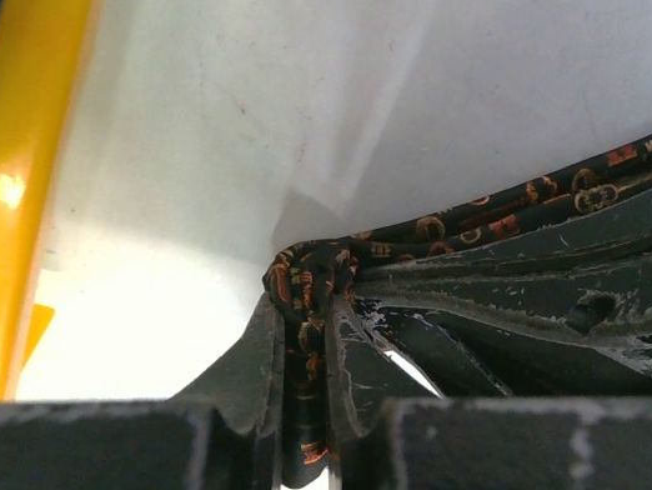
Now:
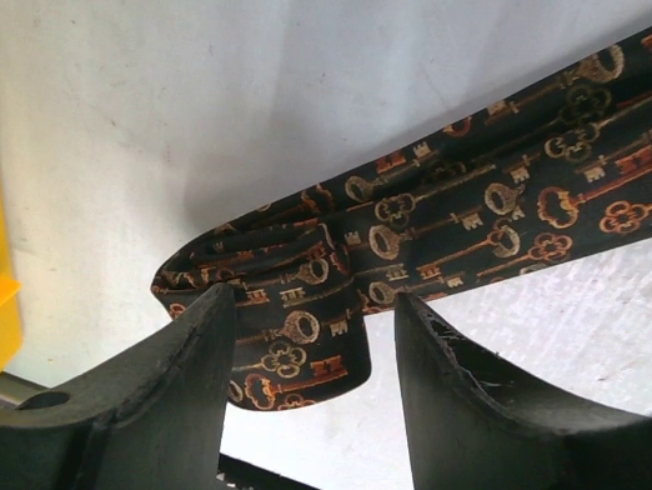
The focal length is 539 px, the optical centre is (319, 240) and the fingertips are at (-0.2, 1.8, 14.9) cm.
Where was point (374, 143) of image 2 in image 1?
[521, 158]
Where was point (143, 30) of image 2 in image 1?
[320, 10]
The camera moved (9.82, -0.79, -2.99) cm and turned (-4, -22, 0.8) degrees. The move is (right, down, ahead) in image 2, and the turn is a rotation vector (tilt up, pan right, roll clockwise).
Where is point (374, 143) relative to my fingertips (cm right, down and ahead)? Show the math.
In image 1: (521, 158)
Lens distortion: small
Corrected for the turn = (521, 158) rotated by (4, 22, -0.8) degrees = (818, 85)
Disparity in x = 818 − 374 = 444 px
Pixels from centre = 818 − 319 = 499 px
Depth = (focal length × move right − pixels from centre × move ahead) / disparity = (539 × 9.82 − 499 × (-2.99)) / 444 = (5292.98 − (-1492.01)) / 444 = 6784.99 / 444 = 15.3 cm
Right of the camera = (x − centre x) × depth / focal length = (374 − 319) × 15.3 / 539 = 1.6 cm
Down from the camera = (y − centre y) × depth / focal length = (143 − 240) × 15.3 / 539 = -2.8 cm
From the fingertips = (right, down, depth) − fingertips = (1.6, -2.8, 15.3) − (-0.2, 1.8, 14.9) = (1.8, -4.6, 0.4) cm
Between the fingers? no
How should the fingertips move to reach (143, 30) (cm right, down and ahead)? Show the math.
In image 1: (320, 10)
Lens distortion: small
Corrected for the turn = (320, 10) rotated by (4, 22, -0.8) degrees = (538, -59)
Disparity in x = 538 − 143 = 395 px
Pixels from centre = 538 − 319 = 219 px
Depth = (focal length × move right − pixels from centre × move ahead) / disparity = (539 × 9.82 − 219 × (-2.99)) / 395 = (5292.98 − (-654.81)) / 395 = 5947.79 / 395 = 15.1 cm
Right of the camera = (x − centre x) × depth / focal length = (143 − 319) × 15.1 / 539 = -4.9 cm
Down from the camera = (y − centre y) × depth / focal length = (30 − 240) × 15.1 / 539 = -5.9 cm
From the fingertips = (right, down, depth) − fingertips = (-4.9, -5.9, 15.1) − (-0.2, 1.8, 14.9) = (-4.7, -7.7, 0.2) cm
Between the fingers? no
